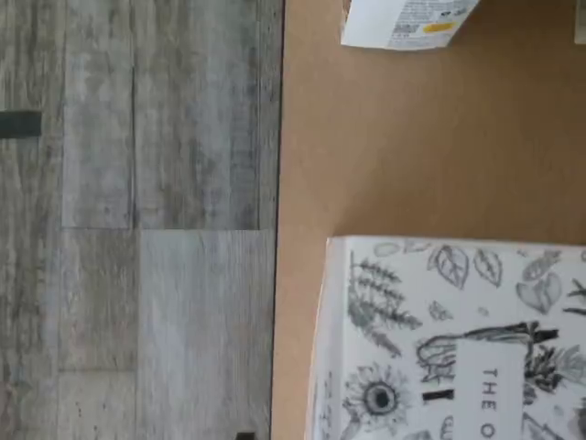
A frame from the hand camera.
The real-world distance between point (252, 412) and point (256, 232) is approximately 12.2 centimeters.
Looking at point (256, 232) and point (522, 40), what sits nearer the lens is point (522, 40).
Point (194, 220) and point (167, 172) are 3.8 centimeters apart.
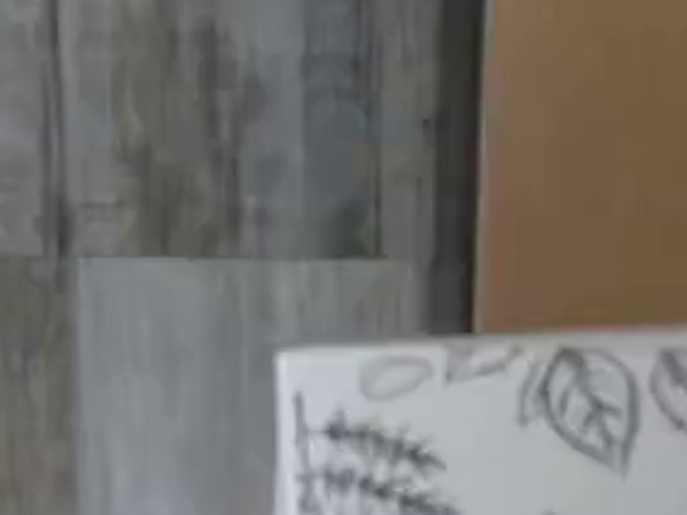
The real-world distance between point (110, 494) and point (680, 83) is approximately 18.0 centimeters.
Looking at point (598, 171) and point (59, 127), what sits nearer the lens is point (598, 171).
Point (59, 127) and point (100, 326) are 5.4 centimeters apart.
